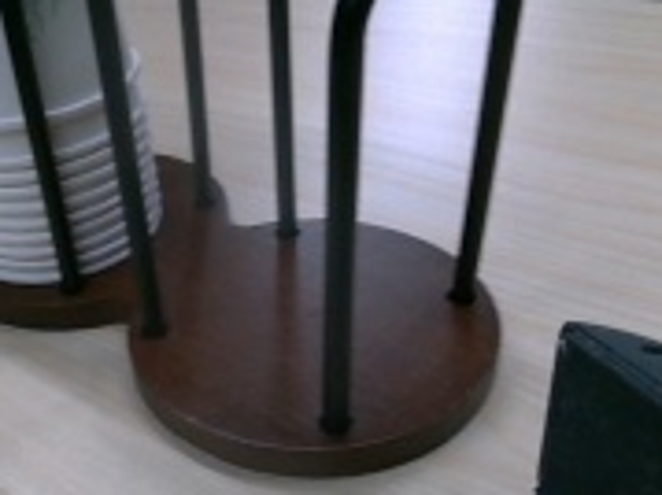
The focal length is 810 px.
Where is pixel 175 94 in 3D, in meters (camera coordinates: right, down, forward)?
(-0.080, -0.078, 0.411)

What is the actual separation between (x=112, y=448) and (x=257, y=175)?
0.156 meters

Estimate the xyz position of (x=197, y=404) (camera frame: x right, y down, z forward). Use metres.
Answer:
(-0.035, 0.041, 0.207)

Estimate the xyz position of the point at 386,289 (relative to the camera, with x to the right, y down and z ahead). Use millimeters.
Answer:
(16, 13, 249)

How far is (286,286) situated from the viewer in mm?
251

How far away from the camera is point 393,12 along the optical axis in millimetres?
500

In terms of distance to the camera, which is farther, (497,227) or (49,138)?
(497,227)

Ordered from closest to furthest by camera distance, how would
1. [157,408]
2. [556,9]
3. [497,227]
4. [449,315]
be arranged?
1. [157,408]
2. [449,315]
3. [497,227]
4. [556,9]

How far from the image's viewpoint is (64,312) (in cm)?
24.5

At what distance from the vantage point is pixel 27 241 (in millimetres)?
242

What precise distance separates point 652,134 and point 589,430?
29.0 cm

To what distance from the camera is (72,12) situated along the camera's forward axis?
0.220 m

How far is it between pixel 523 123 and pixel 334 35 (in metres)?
0.238

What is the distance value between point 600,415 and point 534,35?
0.396 metres

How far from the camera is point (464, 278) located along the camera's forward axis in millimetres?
238

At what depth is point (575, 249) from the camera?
0.286 meters

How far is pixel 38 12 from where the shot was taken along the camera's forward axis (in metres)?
0.214

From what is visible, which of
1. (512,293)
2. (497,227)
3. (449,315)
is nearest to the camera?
(449,315)

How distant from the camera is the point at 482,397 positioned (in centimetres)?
21.8

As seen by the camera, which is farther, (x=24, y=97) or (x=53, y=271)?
(x=53, y=271)

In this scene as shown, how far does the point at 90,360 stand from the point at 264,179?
0.400ft

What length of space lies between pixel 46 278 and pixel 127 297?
0.094ft

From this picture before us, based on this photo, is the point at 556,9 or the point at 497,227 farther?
the point at 556,9
